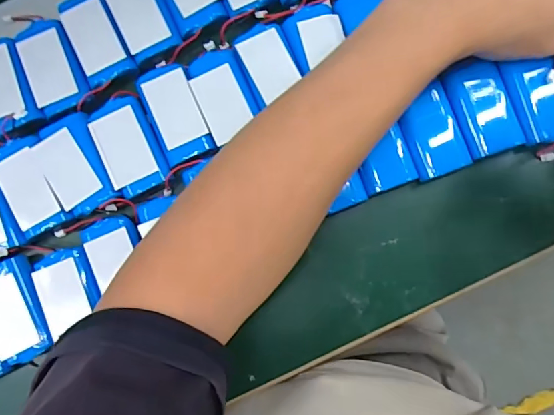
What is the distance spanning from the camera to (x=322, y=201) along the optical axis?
252mm

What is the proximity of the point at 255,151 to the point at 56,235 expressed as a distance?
172mm

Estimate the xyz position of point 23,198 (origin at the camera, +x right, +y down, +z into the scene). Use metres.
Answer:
(-0.174, -0.006, 0.306)

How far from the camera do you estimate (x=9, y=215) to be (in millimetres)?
304

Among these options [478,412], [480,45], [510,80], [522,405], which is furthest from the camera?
[522,405]

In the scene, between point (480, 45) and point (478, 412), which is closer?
point (480, 45)

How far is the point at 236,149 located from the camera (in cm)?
24.8

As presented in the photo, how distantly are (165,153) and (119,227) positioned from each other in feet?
0.195

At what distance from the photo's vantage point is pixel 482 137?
301 millimetres

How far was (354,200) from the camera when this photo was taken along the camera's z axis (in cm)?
30.5

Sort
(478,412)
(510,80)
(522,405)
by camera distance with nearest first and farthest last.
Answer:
(510,80) < (478,412) < (522,405)

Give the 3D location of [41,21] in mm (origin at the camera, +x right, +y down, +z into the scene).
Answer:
(-171, -134, 319)

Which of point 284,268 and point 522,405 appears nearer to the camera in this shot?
point 284,268

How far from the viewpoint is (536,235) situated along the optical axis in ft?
1.001

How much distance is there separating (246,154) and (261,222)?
4.0cm

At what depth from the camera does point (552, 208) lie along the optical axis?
30.7cm

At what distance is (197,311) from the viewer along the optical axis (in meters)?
0.222

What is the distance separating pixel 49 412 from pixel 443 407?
34.4 centimetres

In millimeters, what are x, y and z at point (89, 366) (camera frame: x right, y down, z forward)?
(-83, 70, 200)

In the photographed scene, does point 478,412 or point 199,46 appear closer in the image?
point 199,46

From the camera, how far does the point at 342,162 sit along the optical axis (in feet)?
0.817

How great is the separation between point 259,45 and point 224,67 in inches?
1.11
